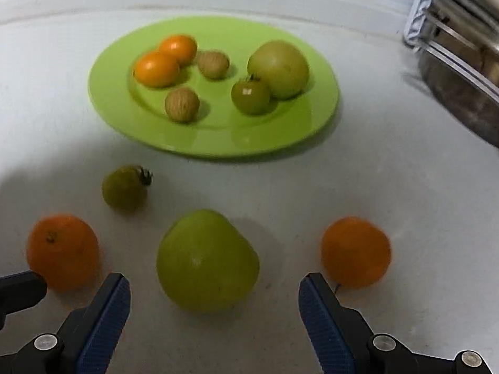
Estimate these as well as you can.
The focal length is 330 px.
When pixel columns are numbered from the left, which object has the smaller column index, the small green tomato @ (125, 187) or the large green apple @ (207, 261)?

The small green tomato

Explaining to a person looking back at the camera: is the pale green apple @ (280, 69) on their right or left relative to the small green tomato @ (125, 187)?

Left

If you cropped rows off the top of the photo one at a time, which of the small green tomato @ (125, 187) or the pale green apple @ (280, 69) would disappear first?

The pale green apple

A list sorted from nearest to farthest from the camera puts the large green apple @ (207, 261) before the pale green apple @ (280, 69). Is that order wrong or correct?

Correct

